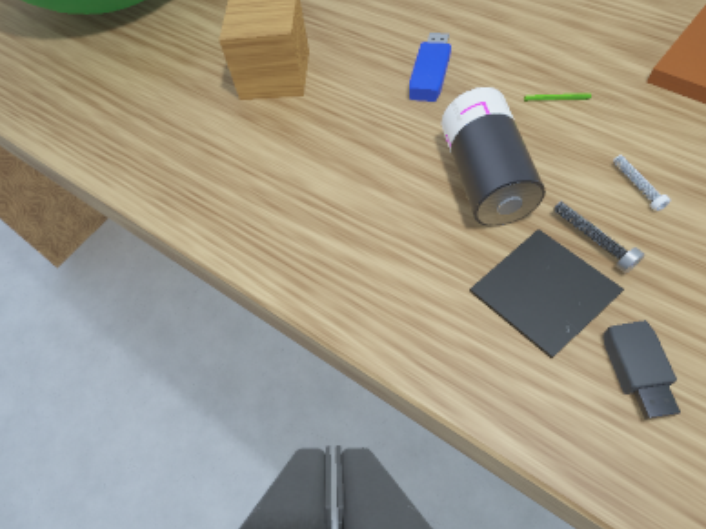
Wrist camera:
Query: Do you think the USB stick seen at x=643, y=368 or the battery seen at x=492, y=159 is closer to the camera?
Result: USB stick
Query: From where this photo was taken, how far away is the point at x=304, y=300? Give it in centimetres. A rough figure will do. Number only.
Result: 25
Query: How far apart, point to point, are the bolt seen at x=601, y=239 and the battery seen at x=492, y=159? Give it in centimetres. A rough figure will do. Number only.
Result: 6
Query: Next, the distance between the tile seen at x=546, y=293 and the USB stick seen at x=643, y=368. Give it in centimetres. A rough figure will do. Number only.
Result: 5
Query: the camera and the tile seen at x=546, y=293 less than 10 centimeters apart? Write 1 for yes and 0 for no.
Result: 0
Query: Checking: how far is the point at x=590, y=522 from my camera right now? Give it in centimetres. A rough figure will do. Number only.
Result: 19
